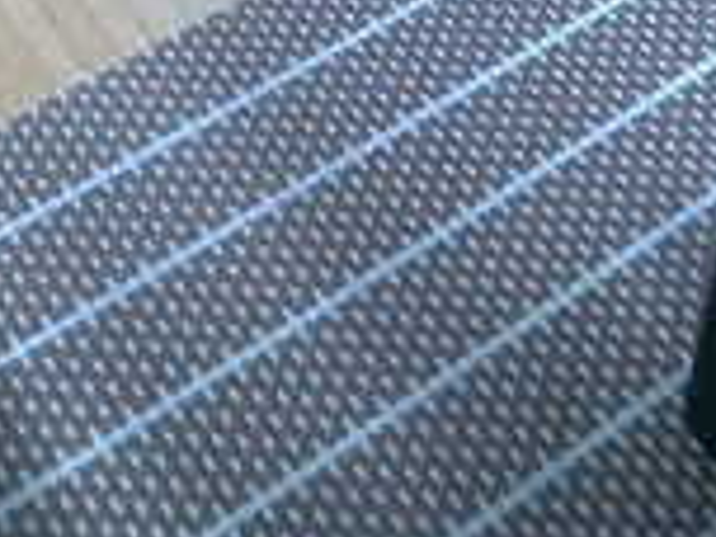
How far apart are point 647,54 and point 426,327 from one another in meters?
0.045

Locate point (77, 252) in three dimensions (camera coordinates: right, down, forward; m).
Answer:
(-0.030, -0.002, 0.105)

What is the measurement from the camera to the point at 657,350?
0.109m

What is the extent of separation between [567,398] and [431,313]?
1.5cm

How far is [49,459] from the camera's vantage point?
0.313 ft

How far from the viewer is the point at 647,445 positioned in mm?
105

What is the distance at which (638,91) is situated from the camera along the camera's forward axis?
12.3 cm

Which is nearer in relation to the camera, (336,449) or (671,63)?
(336,449)

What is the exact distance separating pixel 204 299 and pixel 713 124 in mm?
61

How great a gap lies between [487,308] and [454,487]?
0.062 ft

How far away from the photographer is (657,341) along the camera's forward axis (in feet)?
0.361

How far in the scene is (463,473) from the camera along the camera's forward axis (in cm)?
10.1

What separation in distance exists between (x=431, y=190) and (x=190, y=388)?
0.034 m

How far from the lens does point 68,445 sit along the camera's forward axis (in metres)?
0.096

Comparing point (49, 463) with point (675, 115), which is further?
point (675, 115)

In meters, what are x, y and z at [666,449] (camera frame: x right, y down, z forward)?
(0.029, 0.017, 0.105)

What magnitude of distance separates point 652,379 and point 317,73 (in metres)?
0.048

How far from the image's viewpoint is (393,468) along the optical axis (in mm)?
100

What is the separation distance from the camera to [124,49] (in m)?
0.117

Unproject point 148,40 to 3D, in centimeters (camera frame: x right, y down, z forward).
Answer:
(-2.5, -2.7, 11.8)
